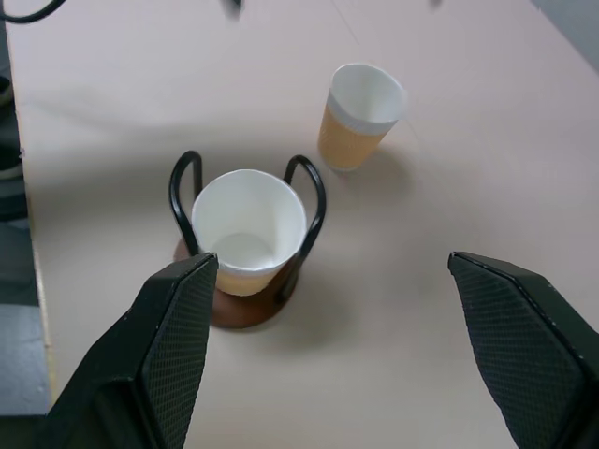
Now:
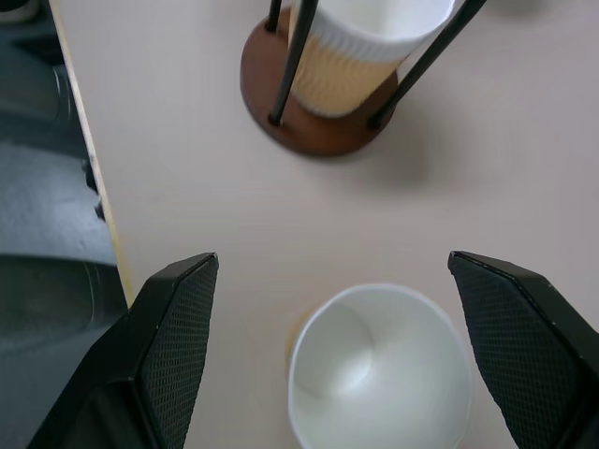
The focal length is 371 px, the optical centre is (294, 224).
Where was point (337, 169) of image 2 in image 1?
[254, 337]
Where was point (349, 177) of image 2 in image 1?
[264, 342]
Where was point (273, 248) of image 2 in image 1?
[200, 412]
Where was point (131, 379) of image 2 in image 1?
on the gripper
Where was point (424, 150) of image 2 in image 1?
[326, 313]
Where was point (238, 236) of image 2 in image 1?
hidden
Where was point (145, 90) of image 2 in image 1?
[100, 284]
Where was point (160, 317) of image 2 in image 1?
on the gripper
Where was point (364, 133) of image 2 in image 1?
[273, 306]
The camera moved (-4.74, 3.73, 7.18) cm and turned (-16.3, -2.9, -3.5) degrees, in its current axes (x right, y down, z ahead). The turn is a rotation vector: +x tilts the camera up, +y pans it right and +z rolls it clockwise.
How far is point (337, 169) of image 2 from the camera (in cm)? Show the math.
Match in image 1: (254, 337)
Lens distortion: small
Corrected for the turn = (254, 337) rotated by (16.3, 2.9, 3.5) degrees = (271, 226)
Shift in x = 271 − 337 = -66 px
Pixels from centre = 271 − 294 = -23 px
Depth = (focal length × move right − pixels from centre × move ahead) ÷ shift = (371 × (-4.74) − (-23) × 7.18) ÷ (-66) = (-1758.54 − (-165.14)) ÷ (-66) = -1593.4 ÷ (-66) = 24.1 cm
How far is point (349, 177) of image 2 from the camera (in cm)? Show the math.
Match in image 1: (264, 342)
Lens distortion: small
Corrected for the turn = (264, 342) rotated by (16.3, 2.9, 3.5) degrees = (280, 231)
Shift in x = 280 − 349 = -69 px
Pixels from centre = 280 − 294 = -14 px
Depth = (focal length × move right − pixels from centre × move ahead) ÷ shift = (371 × (-4.74) − (-14) × 7.18) ÷ (-69) = (-1758.54 − (-100.52)) ÷ (-69) = -1658.02 ÷ (-69) = 24.0 cm
